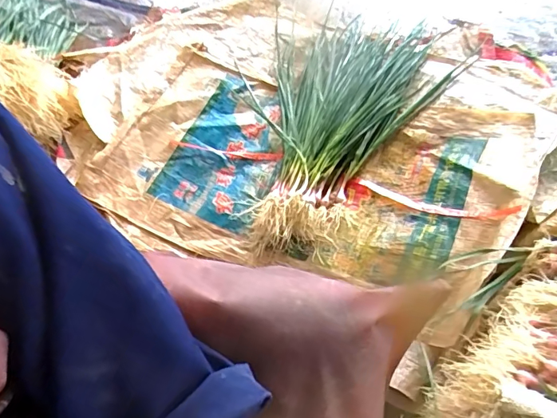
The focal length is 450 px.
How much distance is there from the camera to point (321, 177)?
2.771ft

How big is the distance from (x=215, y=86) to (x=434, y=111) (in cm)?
44.8

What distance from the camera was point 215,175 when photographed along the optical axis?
888 mm

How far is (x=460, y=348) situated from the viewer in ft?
1.90

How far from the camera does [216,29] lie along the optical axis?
39.49 inches

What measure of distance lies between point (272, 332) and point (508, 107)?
2.435 ft

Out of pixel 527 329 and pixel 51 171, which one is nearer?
pixel 51 171

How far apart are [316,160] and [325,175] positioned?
0.04 meters

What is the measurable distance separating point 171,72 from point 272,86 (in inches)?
8.49

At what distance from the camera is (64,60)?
1.01m

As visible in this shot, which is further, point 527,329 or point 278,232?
point 278,232

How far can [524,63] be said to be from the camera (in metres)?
1.01

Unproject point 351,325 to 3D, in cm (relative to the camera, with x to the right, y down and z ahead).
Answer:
(5.5, 8.8, 34.2)

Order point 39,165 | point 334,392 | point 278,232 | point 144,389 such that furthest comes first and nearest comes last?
point 278,232 → point 334,392 → point 144,389 → point 39,165

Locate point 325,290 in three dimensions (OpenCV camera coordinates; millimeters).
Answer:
(38, 66, 363)

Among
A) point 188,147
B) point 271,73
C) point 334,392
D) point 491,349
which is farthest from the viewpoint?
point 271,73

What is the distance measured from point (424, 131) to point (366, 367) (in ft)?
2.09

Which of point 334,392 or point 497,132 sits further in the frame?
point 497,132

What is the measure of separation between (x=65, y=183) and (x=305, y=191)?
57.9cm

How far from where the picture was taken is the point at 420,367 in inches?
25.69

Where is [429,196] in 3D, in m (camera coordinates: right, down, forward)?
(0.265, -0.022, 0.792)

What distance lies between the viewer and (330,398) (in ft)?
1.10

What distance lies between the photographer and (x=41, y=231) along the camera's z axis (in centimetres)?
24.4
